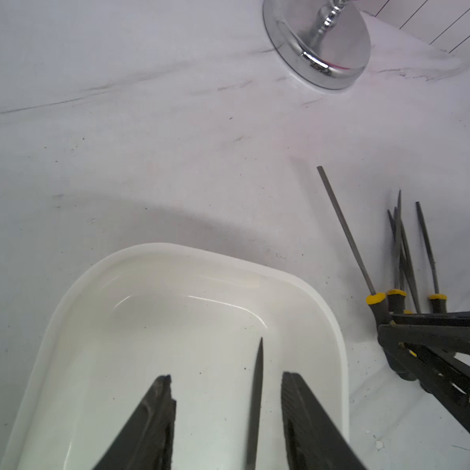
Along where the gripper points, the separation between its tips and the blade at pixel x=254, y=415 is 2.3 in.
The gripper is lined up with the blade at pixel x=254, y=415 once it moves 1.0 in to the right and 4.5 in down.
